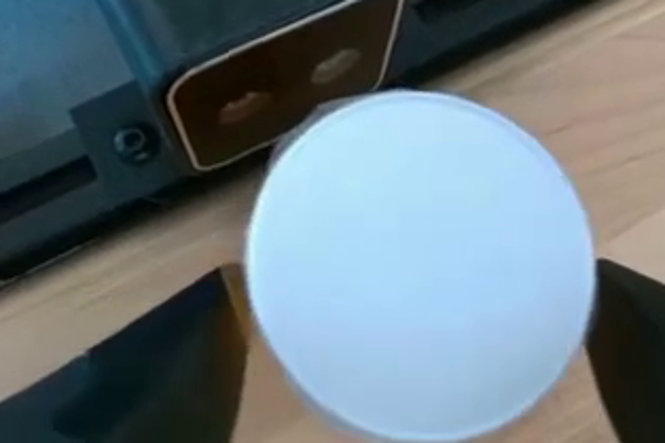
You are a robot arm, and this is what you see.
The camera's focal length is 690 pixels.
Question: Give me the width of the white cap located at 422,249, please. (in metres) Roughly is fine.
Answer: 0.04 metres, roughly.

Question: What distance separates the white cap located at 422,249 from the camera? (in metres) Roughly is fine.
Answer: 0.09 metres, roughly.

